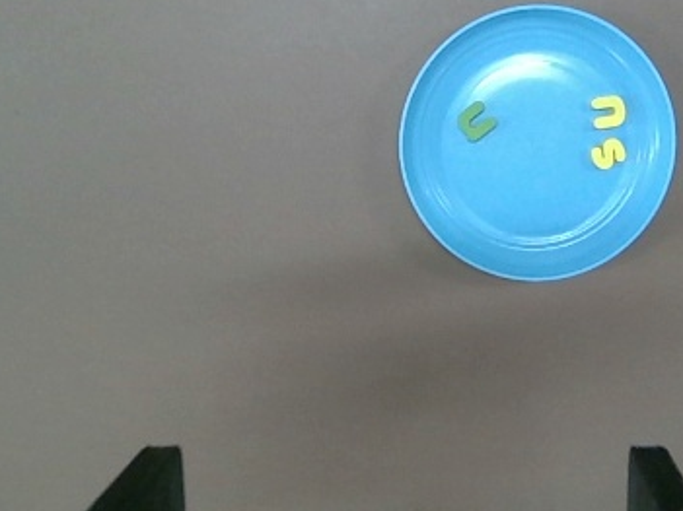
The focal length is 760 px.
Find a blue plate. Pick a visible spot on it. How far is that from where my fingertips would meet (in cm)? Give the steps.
Where the fingertips would meet: pixel (408, 462), depth ≈ 16.4 cm
Blue plate: pixel (538, 119), depth ≈ 55.3 cm
Ahead = object depth - fingertip depth = 55.3 - 16.4 = 38.9 cm
Right of the fingertips ≈ 7.1 cm
Down from the fingertips ≈ -10.5 cm
Distance = sqrt(ahead^2 + right^2 + down^2) = sqrt(38.9^2 + 7.1^2 + (-10.5)^2) = 40.9 cm
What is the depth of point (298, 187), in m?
0.56
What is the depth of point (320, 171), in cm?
56.0
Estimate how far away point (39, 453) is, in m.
0.58
